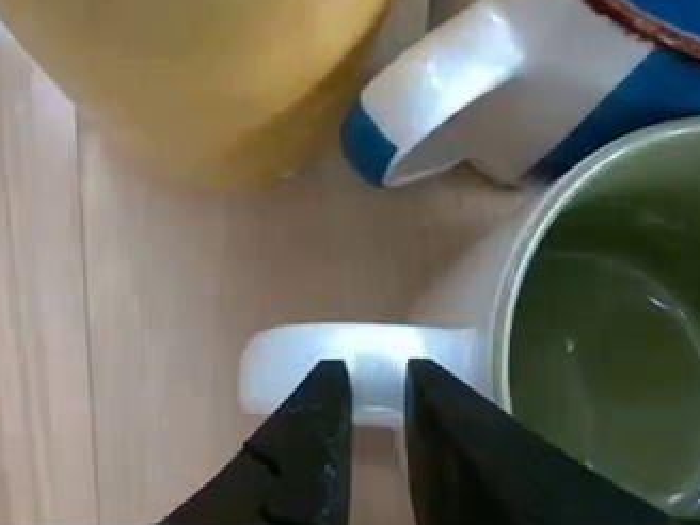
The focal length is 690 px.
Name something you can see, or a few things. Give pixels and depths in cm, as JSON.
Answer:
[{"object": "yellow mug", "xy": [199, 33], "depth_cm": 10.6}, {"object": "olive green mug", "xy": [647, 376], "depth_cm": 20.5}]

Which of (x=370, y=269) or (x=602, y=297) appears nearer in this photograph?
(x=602, y=297)

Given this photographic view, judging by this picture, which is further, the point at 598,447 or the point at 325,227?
the point at 325,227

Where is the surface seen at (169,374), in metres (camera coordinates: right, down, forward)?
(-0.061, 0.038, 0.232)

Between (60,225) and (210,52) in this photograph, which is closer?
(210,52)

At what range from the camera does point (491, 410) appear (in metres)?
0.085

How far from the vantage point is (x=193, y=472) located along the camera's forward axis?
22.5cm

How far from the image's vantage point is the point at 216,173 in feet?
0.639

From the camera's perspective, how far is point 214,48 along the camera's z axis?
0.366 ft

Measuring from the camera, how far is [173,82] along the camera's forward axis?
0.407ft

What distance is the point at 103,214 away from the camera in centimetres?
24.2

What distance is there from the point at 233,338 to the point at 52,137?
0.325 ft

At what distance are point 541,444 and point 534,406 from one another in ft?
0.464

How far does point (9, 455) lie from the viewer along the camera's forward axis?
0.220m

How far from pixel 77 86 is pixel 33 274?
0.118m

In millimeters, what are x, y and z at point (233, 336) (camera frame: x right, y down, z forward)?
(-40, 25, 237)

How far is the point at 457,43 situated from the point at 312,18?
32mm

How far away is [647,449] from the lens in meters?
0.204
